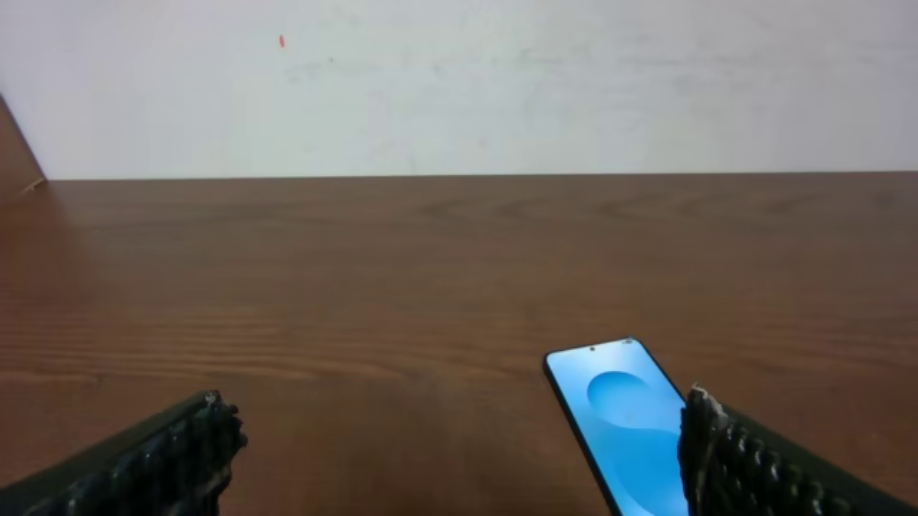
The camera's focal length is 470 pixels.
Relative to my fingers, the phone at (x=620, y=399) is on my right.
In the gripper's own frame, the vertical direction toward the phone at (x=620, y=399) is down.
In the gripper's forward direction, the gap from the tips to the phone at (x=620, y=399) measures 6.1 inches.
